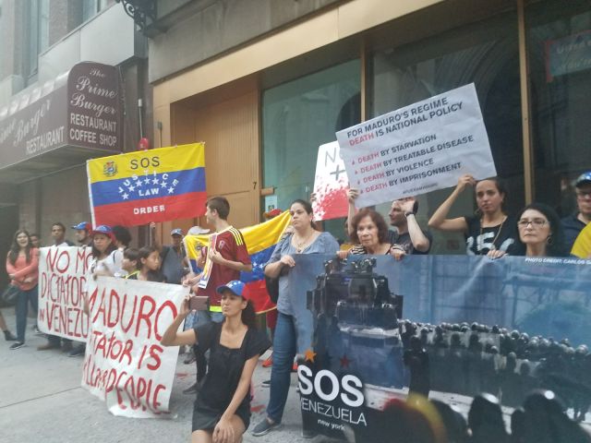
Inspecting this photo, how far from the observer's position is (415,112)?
3.30 meters

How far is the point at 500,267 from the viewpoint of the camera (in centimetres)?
257

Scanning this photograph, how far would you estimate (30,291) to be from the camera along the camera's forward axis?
7266mm

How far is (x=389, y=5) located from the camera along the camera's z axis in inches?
206

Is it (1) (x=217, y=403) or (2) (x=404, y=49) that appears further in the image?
(2) (x=404, y=49)

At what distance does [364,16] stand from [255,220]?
3.38 m

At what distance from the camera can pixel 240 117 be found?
7.69m

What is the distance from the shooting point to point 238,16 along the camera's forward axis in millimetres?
7039

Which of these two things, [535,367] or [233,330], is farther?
[233,330]

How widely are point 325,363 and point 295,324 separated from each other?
42 cm

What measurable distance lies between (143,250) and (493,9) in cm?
442

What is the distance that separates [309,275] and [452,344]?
44.9 inches

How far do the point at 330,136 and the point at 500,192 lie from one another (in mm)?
3656

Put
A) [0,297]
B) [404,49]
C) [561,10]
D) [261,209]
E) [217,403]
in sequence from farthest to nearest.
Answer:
[0,297] > [261,209] > [404,49] > [561,10] > [217,403]

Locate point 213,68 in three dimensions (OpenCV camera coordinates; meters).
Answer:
(-1.32, -2.47, 7.47)

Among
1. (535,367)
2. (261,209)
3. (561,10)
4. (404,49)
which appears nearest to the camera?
(535,367)

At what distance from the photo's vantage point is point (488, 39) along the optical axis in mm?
4992

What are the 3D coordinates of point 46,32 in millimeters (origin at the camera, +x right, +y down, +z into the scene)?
(-6774, -5140, 12555)

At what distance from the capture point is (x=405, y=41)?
18.7ft

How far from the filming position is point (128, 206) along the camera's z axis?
5.84m

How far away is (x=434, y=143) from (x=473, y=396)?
1.65m

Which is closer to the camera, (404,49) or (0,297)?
(404,49)

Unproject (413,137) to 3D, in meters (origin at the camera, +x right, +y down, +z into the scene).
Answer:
(0.85, -0.61, 3.33)
